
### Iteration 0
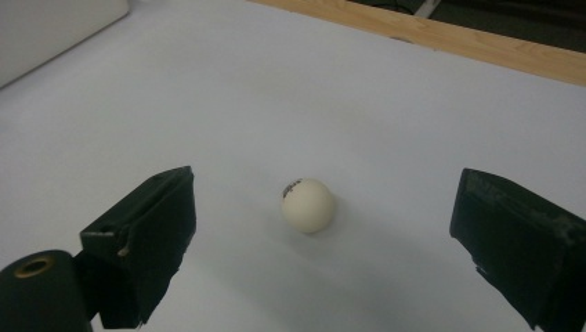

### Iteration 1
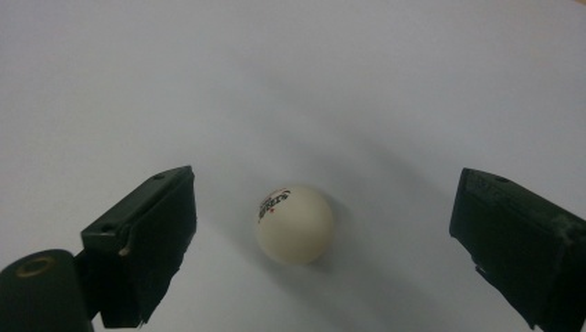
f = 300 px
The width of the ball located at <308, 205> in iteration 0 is 3.9 centimeters.
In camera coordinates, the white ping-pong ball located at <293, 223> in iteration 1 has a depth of 13.8 centimeters.
